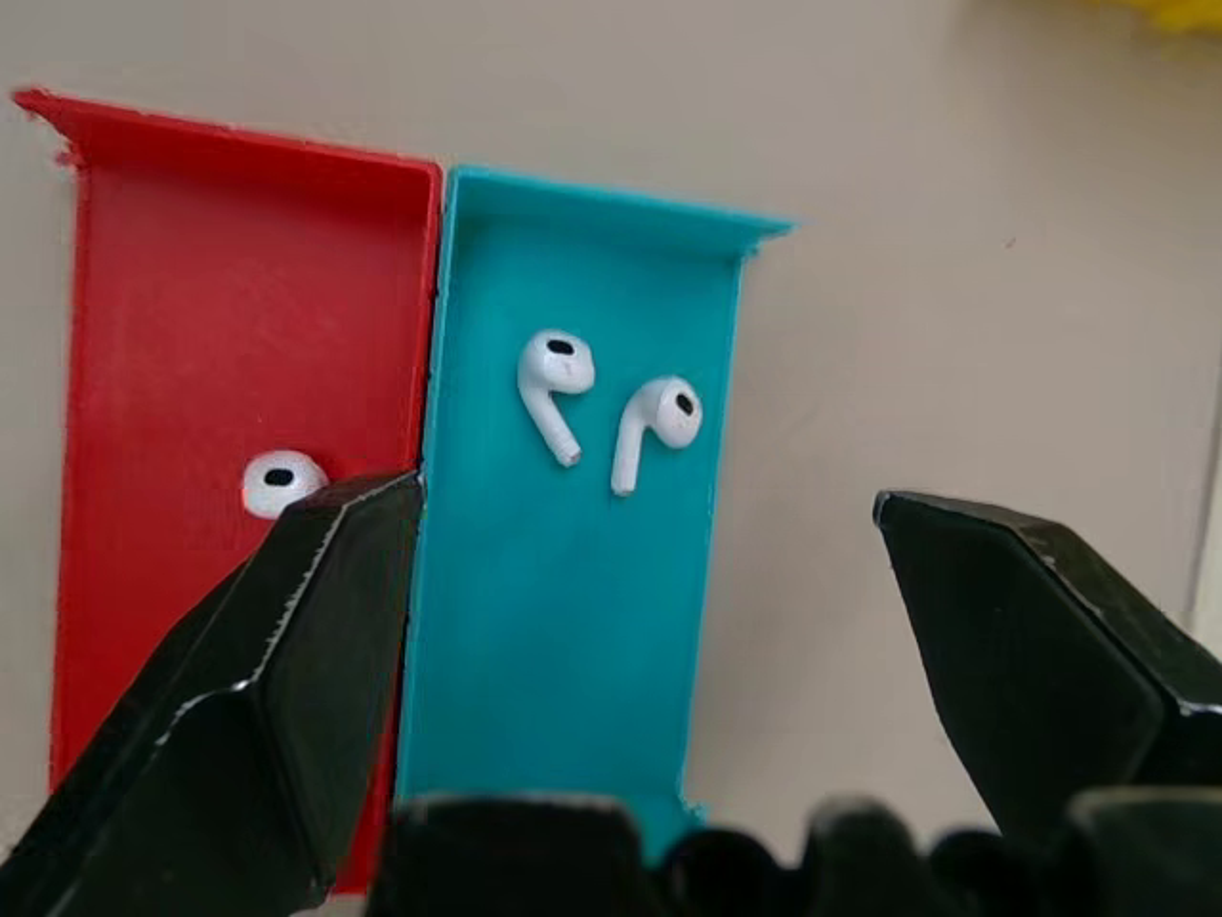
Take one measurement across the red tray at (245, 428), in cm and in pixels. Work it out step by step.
True span: about 7.3 cm
Opposite edges: (65, 438), (420, 420)
Apparent span = sqrt((420 - 65)^2 + (438 - 420)^2) = 355 px
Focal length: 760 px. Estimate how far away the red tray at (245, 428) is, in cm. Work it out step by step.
Distance from the camera = focal length * true span / apparent span = 760 * 7.3 / 355 = 15.6 cm
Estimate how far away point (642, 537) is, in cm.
18.2
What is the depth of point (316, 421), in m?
0.165
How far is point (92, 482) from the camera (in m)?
0.157
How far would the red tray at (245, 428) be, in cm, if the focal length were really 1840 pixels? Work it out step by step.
Distance from the camera = focal length * true span / apparent span = 1840 * 7.3 / 355 = 37.8 cm
